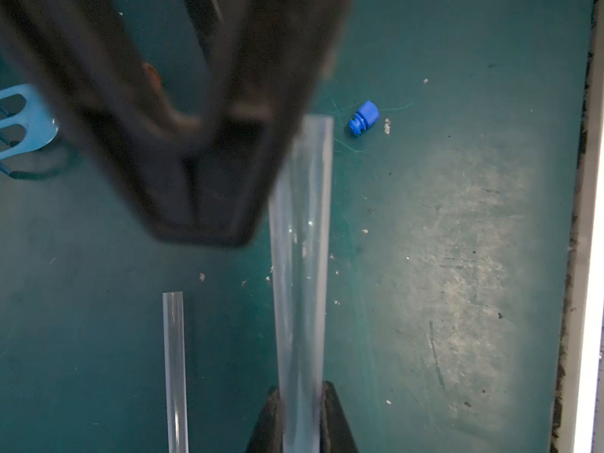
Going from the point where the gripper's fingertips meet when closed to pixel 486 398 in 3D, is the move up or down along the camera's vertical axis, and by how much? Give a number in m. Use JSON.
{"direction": "down", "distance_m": 0.051}

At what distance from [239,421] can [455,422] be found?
0.512 ft

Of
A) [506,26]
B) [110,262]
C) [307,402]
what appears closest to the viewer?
[307,402]

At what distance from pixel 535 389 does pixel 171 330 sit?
10.55 inches

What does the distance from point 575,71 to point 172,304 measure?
1.122 ft

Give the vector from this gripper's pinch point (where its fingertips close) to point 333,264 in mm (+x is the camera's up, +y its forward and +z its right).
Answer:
(29, 102, 25)

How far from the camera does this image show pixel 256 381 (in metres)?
0.191

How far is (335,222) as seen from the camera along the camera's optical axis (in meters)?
0.199

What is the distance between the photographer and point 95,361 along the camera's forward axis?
218mm

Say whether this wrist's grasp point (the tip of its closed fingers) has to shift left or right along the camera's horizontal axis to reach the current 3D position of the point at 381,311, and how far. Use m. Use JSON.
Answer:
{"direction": "right", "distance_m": 0.059}

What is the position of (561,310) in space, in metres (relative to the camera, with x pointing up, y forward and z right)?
(-0.051, 0.165, 0.170)

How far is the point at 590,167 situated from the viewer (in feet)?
0.572

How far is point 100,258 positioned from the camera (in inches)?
9.12

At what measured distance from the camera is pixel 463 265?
0.584ft

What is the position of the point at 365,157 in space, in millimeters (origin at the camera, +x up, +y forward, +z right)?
(49, 201, 49)

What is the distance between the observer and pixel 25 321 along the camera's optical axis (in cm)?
23.7

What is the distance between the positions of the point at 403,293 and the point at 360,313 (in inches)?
1.33

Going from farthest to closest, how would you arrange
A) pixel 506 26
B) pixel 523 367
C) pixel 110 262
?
pixel 110 262, pixel 506 26, pixel 523 367

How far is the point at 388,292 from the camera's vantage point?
0.603ft

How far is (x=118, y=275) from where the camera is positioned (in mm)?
226

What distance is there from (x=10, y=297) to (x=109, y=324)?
121 millimetres

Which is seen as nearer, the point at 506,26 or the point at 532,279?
the point at 532,279

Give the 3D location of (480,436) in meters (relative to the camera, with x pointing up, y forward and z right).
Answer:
(-0.130, 0.160, 0.118)

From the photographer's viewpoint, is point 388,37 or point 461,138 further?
point 388,37

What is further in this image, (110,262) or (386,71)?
(110,262)

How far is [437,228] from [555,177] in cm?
8.2

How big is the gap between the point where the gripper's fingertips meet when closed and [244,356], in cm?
12.0
